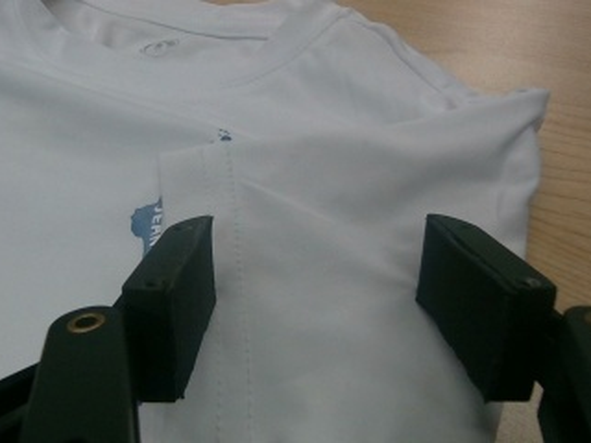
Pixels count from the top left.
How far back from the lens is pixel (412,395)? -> About 3.2in
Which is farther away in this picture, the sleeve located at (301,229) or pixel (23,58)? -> Pixel (23,58)
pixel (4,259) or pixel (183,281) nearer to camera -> Pixel (183,281)
